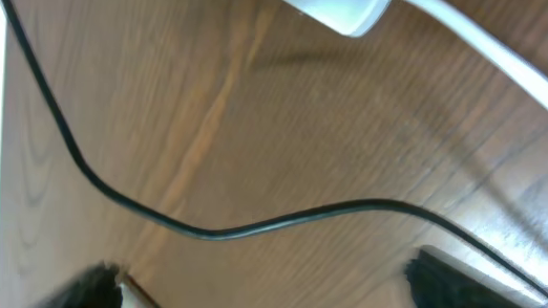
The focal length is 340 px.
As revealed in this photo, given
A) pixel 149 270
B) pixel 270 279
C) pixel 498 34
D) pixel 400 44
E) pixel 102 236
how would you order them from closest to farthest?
pixel 498 34 < pixel 400 44 < pixel 270 279 < pixel 149 270 < pixel 102 236

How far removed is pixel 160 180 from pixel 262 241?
0.406 feet

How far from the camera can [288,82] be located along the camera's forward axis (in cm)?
23.9

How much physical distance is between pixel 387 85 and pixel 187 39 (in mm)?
162

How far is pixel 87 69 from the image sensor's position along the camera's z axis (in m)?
0.349

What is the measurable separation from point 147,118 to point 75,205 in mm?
206

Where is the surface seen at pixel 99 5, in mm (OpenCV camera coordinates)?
(-168, -143, 318)

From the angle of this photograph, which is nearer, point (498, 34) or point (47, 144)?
point (498, 34)

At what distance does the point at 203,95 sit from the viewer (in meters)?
0.279

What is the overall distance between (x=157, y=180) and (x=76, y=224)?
0.197 m

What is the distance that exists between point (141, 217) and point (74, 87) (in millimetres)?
166

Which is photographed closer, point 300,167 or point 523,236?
point 523,236

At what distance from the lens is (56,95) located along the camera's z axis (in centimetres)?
39.2

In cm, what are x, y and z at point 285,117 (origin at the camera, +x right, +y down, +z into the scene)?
(0.7, -2.6, 24.7)

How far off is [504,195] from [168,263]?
1.000 ft

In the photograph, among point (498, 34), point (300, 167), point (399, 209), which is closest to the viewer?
point (498, 34)

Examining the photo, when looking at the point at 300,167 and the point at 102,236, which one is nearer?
the point at 300,167

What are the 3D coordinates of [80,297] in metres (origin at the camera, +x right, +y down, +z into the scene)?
(-0.043, 0.032, 0.072)

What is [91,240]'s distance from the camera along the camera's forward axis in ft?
1.402

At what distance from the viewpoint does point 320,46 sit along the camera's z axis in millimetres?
222

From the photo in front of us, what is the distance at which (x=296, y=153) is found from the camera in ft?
0.818

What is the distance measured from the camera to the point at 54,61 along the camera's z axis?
0.377 metres

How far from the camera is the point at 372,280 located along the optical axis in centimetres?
24.2
